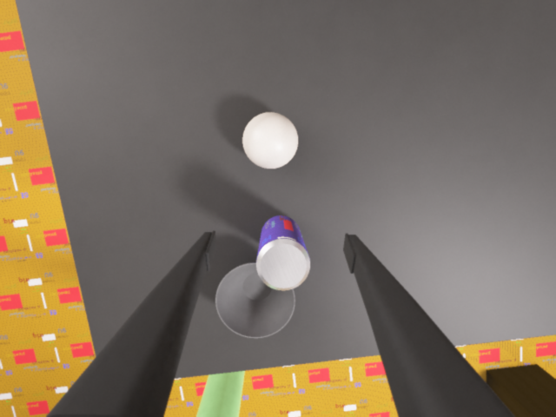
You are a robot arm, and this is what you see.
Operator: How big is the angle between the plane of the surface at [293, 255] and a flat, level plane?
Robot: 0 degrees
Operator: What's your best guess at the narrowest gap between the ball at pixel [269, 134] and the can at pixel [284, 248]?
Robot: 0.06 m
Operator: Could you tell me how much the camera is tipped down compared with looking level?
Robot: 81 degrees
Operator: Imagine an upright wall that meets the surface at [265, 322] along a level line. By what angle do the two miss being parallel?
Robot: 30 degrees
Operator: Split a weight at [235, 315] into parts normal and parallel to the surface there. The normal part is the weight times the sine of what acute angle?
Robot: 30 degrees
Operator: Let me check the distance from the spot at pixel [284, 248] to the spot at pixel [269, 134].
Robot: 0.13 m
